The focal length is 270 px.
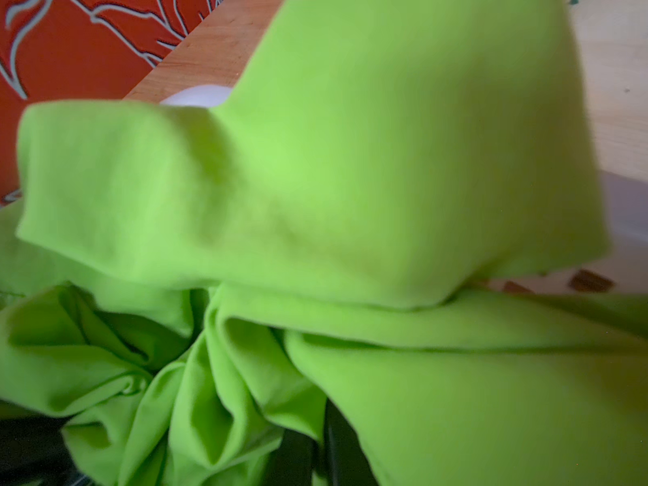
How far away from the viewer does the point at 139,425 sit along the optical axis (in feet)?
0.341

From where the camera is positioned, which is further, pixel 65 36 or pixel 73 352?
pixel 65 36

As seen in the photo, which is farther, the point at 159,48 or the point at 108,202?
the point at 159,48

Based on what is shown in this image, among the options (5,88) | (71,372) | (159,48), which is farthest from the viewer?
(159,48)

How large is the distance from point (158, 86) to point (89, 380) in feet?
1.541

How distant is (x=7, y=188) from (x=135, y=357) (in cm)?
53.6

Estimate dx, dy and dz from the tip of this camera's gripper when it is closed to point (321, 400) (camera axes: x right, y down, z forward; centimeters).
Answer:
(0.0, -0.6, -1.7)

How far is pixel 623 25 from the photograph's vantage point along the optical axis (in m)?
0.191

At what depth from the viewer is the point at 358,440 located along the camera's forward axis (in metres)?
0.067

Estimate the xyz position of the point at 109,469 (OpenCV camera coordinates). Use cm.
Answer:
(-8.2, 8.1, 10.5)

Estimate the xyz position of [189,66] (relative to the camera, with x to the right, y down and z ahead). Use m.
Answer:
(-0.217, -0.266, 0.430)

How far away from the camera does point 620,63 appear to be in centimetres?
17.9

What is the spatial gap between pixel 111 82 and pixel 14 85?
0.415 feet

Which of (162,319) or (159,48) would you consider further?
(159,48)

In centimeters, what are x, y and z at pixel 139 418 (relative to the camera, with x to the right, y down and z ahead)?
(-7.1, 6.3, 10.4)

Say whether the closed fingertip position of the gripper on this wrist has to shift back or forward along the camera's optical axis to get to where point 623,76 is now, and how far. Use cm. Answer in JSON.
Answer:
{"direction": "forward", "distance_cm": 7.8}

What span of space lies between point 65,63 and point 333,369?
0.621 m

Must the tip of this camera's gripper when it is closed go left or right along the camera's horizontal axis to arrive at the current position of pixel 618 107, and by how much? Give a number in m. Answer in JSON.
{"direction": "right", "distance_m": 0.181}

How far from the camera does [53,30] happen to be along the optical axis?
0.403m

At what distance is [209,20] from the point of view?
0.504 metres

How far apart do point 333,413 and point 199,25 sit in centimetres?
65.9

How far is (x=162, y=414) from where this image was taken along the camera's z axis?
0.105 metres

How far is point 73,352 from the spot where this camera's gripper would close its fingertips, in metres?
0.093

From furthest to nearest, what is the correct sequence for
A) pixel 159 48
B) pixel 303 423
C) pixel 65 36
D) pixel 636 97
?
pixel 159 48, pixel 65 36, pixel 636 97, pixel 303 423

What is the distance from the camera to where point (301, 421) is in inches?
2.85

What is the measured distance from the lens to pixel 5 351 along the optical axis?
9.0 cm

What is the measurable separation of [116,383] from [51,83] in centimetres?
55.1
